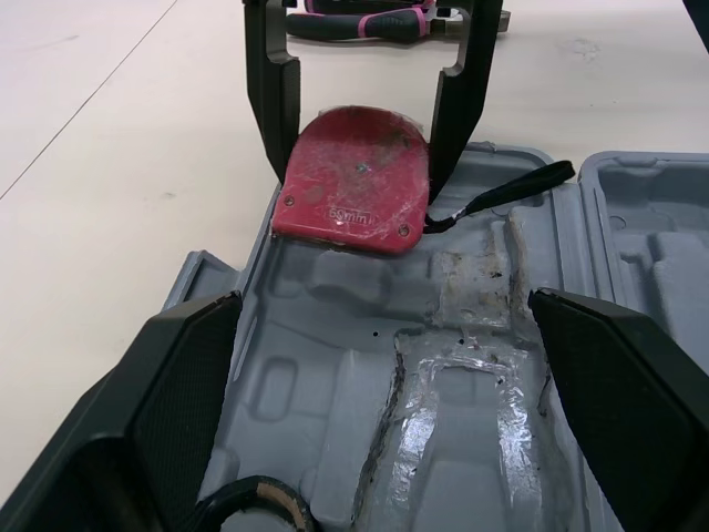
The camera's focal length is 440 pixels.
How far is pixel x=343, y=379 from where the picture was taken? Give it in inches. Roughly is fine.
It's 6 in away.
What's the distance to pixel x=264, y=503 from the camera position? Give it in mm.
Estimated at 131 mm.
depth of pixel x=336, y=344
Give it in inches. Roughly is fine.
It's 6 in away.
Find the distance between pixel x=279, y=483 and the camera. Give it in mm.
132 mm.
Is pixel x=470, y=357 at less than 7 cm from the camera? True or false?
False.
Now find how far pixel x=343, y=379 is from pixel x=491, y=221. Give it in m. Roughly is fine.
Approximately 0.10 m.
